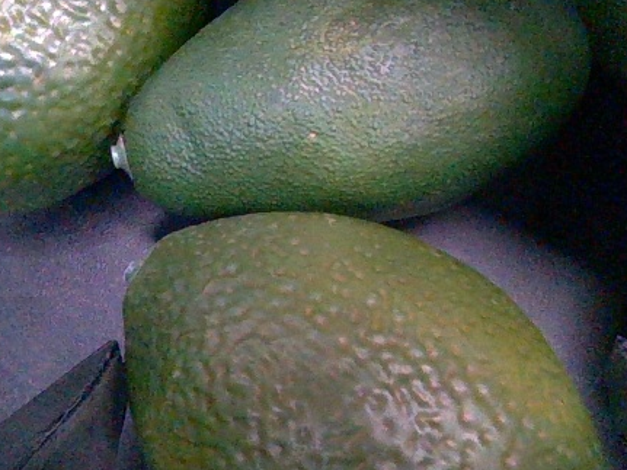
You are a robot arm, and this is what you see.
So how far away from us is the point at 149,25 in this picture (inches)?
4.1

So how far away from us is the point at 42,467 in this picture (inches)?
2.8

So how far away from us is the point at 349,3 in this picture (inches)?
3.7

